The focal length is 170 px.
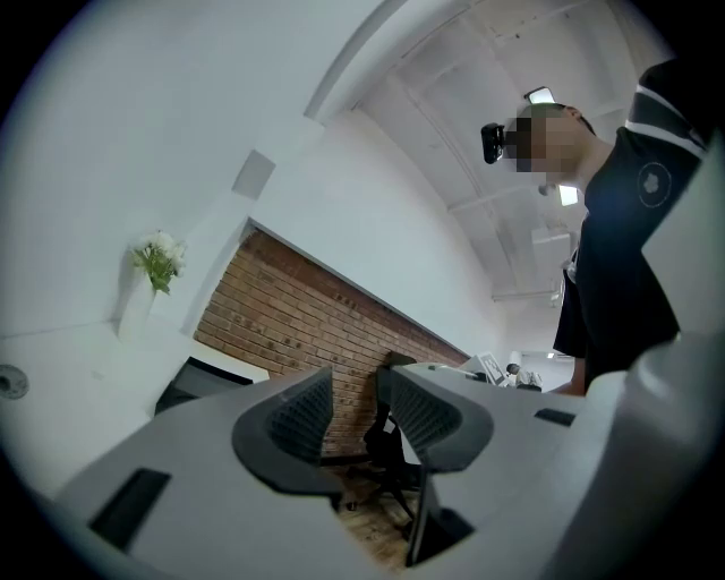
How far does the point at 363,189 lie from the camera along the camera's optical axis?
1.207 m

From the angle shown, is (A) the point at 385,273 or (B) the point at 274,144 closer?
(B) the point at 274,144

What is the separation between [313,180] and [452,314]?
192.7 centimetres

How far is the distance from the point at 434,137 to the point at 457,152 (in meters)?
0.285

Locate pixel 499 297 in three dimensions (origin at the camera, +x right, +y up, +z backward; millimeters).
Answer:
(2771, -196, -2916)

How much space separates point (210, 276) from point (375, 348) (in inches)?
47.12

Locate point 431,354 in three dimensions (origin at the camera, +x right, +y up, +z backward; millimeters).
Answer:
(778, -749, -1779)

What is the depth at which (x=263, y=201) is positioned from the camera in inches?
31.46

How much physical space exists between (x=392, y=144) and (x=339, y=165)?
0.907 metres

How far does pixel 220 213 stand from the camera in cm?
62.6

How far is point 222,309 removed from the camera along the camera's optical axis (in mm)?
763

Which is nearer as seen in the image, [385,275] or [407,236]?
[385,275]

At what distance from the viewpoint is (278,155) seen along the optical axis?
64.6 cm

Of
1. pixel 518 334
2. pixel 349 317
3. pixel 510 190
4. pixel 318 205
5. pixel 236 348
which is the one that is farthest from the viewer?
pixel 518 334

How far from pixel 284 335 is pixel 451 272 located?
73.92 inches

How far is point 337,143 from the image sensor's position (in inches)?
42.90

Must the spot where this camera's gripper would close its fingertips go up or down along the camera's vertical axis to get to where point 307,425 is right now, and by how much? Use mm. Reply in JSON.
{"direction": "down", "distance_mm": 29}

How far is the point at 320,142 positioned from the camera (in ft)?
3.290

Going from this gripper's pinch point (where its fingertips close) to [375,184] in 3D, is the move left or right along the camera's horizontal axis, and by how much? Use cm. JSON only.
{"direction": "right", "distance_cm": 10.5}

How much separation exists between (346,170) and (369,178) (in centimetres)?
22.8

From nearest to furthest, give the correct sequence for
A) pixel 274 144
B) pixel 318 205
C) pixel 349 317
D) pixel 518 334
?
1. pixel 274 144
2. pixel 318 205
3. pixel 349 317
4. pixel 518 334

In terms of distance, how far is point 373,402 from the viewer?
127.7 centimetres

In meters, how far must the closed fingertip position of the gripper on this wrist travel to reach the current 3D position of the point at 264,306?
0.969

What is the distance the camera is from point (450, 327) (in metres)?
1.816

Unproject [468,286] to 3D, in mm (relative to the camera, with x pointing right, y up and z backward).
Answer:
(1522, 24, -2215)

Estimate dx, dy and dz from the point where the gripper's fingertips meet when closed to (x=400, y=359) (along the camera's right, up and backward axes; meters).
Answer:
(0.317, -0.554, -1.249)

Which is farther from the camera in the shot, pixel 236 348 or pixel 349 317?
pixel 349 317
